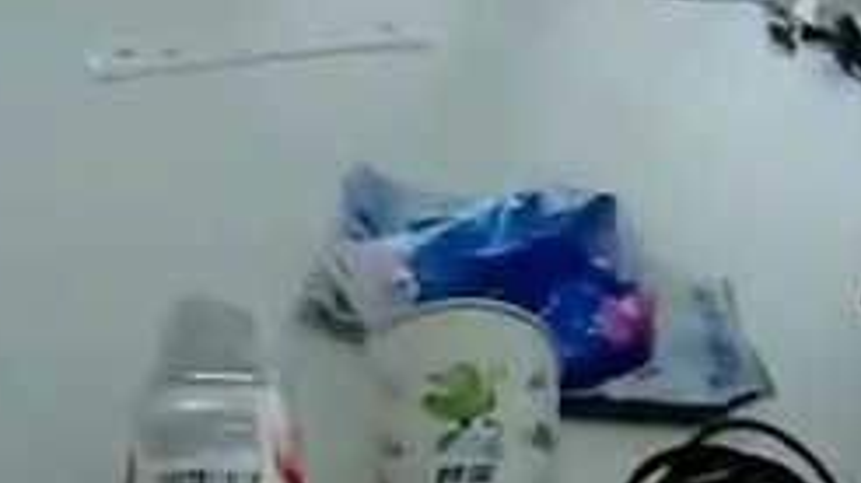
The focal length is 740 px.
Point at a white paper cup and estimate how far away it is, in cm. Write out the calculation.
Position in the image: (470, 369)
Endpoints: (379, 448), (551, 448)
Size in pixels = 551 - 379 = 172 px
Physical size: about 5.3 cm
Depth = focal length * physical size / size in pixels = 740 * 5.3 / 172 = 22.8 cm
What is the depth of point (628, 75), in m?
0.653
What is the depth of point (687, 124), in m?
0.593
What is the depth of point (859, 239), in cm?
50.5
